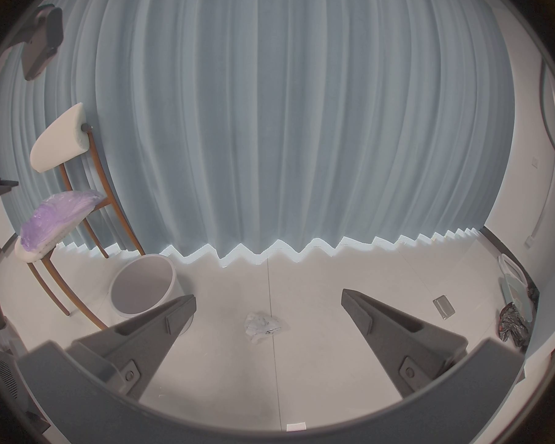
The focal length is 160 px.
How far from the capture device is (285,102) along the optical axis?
0.437 metres

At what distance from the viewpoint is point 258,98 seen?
1.275 feet

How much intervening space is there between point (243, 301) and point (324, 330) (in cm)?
31.9

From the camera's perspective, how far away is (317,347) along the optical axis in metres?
0.428

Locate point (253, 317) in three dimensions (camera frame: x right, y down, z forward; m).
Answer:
(-0.078, 0.320, 0.478)

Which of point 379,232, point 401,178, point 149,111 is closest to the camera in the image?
point 149,111

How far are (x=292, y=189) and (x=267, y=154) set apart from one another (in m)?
0.163

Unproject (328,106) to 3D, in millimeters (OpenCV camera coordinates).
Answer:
(165, -367, 427)

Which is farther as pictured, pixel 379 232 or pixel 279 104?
pixel 379 232

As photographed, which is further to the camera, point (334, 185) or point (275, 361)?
point (334, 185)

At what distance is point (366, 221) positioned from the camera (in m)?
0.703

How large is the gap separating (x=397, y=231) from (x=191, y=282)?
1053 millimetres

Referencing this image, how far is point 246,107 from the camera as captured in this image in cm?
40.8

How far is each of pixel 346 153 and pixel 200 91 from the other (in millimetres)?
532

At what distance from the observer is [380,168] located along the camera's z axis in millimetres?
545

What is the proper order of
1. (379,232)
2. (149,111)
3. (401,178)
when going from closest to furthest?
1. (149,111)
2. (401,178)
3. (379,232)

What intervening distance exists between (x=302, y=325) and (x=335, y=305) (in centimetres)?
15.3

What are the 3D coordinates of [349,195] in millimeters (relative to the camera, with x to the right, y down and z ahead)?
(289, -107, 607)

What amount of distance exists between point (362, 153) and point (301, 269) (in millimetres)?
544

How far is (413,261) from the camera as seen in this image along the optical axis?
26.80 inches

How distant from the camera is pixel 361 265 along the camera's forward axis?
0.701 meters

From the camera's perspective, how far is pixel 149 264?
1.439 feet
